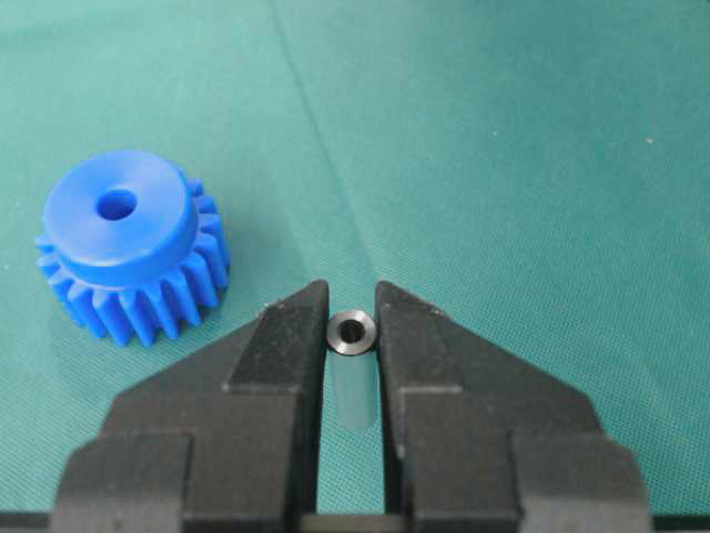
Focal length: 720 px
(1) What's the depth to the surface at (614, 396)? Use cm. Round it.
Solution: 25cm
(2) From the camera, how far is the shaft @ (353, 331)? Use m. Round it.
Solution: 0.15m
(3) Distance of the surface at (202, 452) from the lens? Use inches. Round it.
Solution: 3in
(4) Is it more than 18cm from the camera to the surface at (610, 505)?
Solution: No
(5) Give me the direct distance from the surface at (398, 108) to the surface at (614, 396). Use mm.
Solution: 156mm
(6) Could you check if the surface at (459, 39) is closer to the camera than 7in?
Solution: No
